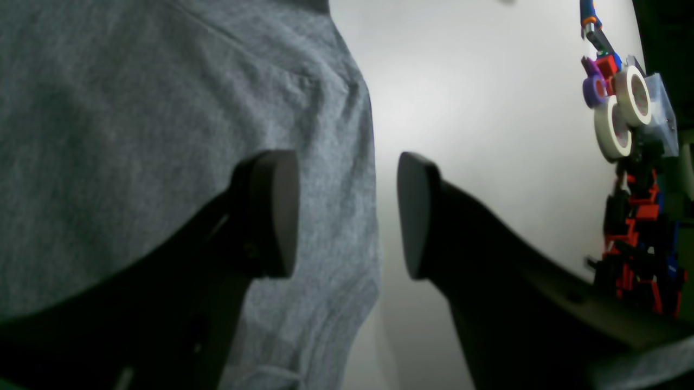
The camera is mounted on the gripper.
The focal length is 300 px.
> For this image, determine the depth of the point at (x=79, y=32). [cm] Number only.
15.3
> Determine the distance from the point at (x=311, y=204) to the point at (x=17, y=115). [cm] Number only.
15.9
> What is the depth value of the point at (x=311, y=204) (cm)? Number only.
21.9
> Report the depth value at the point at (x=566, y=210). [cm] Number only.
44.8
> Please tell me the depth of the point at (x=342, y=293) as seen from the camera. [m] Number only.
0.229
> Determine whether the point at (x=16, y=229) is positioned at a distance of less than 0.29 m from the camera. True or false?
True
